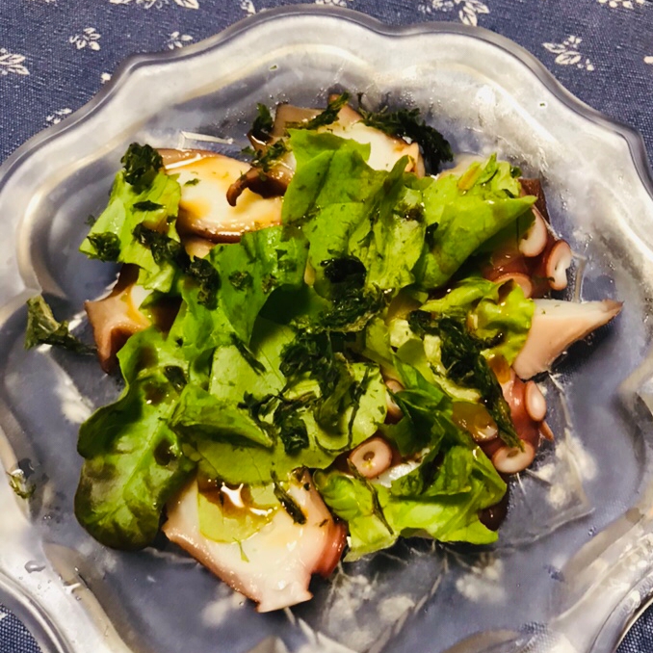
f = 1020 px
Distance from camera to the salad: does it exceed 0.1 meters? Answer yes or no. Yes.
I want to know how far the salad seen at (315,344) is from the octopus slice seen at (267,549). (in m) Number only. 0.06
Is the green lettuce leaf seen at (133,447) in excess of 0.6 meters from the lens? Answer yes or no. No.
